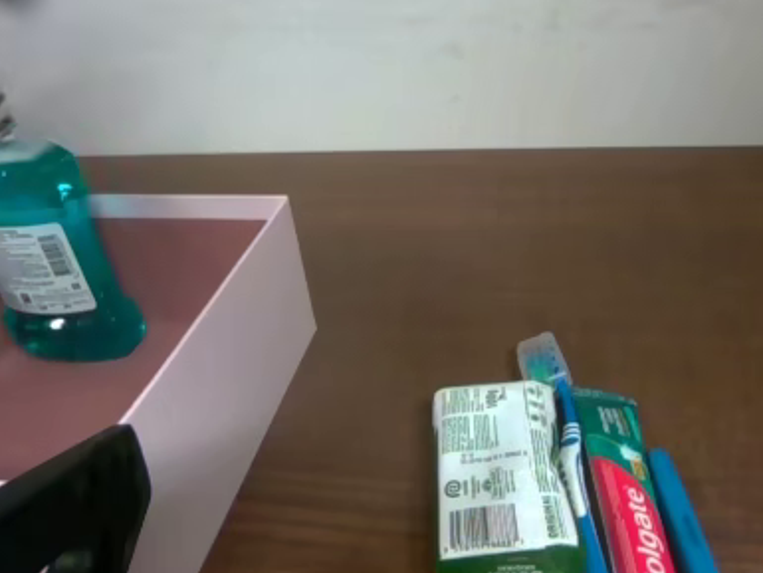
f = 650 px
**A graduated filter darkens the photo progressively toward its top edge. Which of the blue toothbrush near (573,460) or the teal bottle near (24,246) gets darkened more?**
the teal bottle

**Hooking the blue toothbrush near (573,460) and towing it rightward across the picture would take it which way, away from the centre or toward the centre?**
away from the centre

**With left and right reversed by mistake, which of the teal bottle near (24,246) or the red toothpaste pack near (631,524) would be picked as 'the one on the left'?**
the red toothpaste pack

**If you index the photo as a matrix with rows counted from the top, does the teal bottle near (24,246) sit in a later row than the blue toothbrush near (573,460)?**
no

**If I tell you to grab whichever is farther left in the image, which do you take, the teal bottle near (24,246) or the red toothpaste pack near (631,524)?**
the teal bottle

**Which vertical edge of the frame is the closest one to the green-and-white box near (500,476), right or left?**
right

